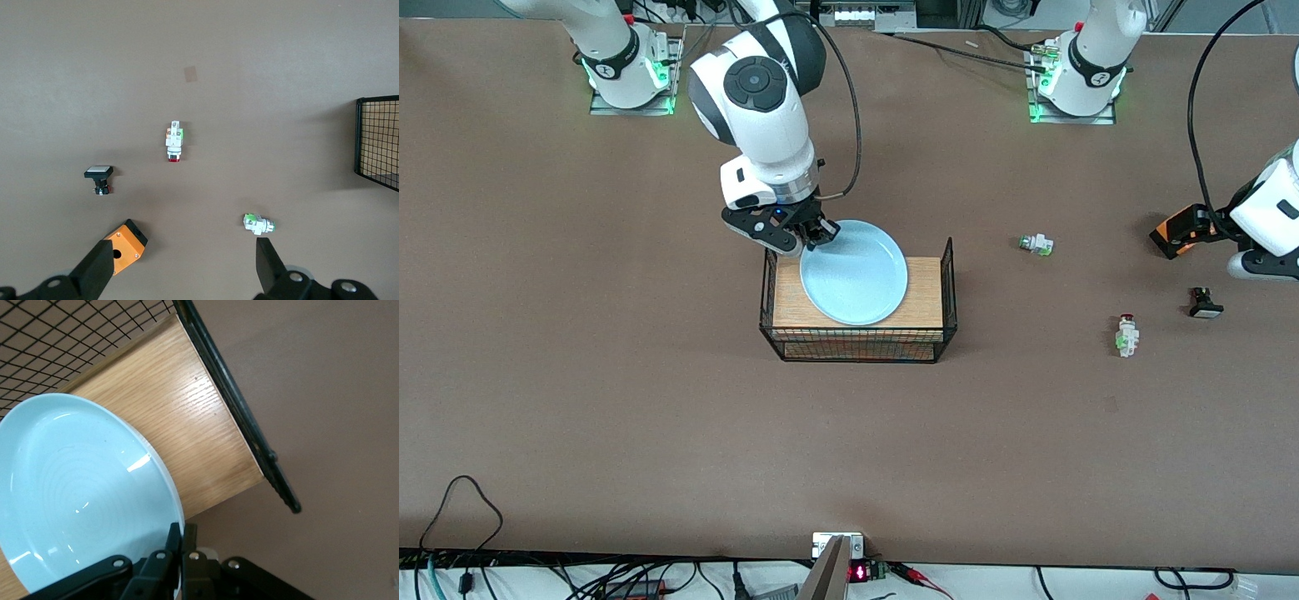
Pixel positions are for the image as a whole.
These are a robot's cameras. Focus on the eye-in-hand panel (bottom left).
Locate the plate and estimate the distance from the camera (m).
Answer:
[74, 507], 0.185 m

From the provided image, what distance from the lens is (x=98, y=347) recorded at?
36.4 centimetres

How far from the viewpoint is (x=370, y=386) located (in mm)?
323

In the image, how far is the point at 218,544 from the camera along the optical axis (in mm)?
372

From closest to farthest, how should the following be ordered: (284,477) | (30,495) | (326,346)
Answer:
(284,477) < (30,495) < (326,346)

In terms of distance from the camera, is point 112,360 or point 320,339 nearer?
point 112,360

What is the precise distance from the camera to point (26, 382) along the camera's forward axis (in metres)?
0.385

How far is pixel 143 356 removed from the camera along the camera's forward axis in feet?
0.648

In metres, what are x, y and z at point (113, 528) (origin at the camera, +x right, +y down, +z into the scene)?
(-0.066, 0.058, 0.181)

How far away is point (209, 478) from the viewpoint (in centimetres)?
20.2

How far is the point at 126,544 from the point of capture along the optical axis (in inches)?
7.06

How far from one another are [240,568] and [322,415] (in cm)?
29.3

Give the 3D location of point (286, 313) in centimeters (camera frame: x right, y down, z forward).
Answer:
(11.8, -18.8, 32.9)

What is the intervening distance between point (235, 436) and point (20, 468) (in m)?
0.170

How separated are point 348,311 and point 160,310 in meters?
0.258

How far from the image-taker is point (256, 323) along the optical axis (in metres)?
0.335

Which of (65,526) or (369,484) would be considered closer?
(65,526)

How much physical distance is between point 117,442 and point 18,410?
0.070m
